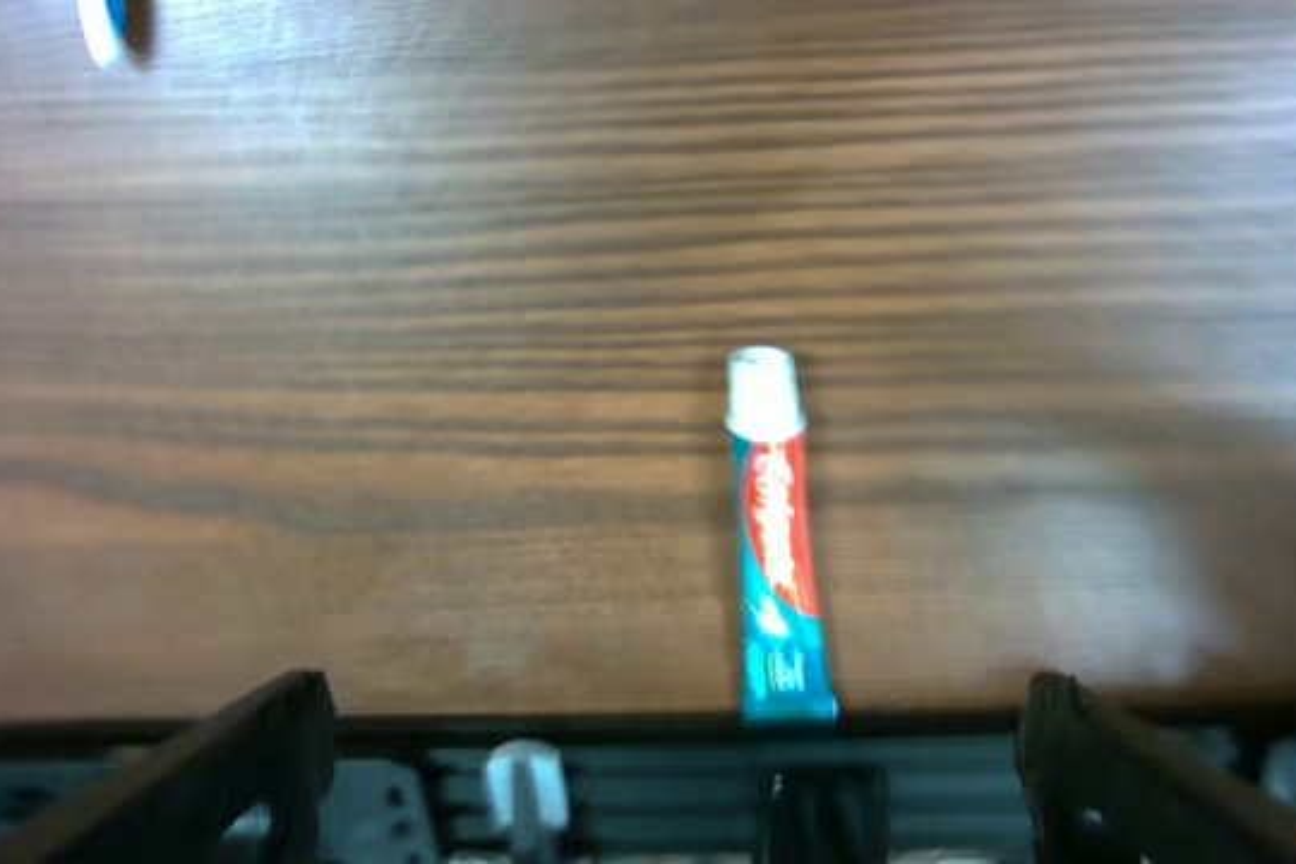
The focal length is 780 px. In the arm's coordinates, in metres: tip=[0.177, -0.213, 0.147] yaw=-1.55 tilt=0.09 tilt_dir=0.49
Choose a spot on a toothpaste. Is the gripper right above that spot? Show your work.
Toothpaste: at (788, 694)
Spot straight below the gripper: (701, 354)
Error right in the image ≈ 0.033 m
Error up in the image ≈ -0.123 m
Image right, in the arm's axes = (cos(yaw), sin(yaw)) = (cos(-1.55), sin(-1.55)) = (0.021, -1.000)
Image up, in the arm's axes = (-sin(yaw), cos(yaw)) = (1.000, 0.021)
Move = error right · image right + error up · image up = 0.033 · (0.021, -1.000) + (-0.123) · (1.000, 0.021) = (-0.122, -0.036) m
Goal = tip + move = (0.177, -0.213) + (-0.122, -0.036) = (0.055, -0.249) m
Distance to move = √((-0.122)² + (-0.036)²) = 0.127 m
Lined up (within 0.02 m)? 0.127 ≥ 0.02, so no
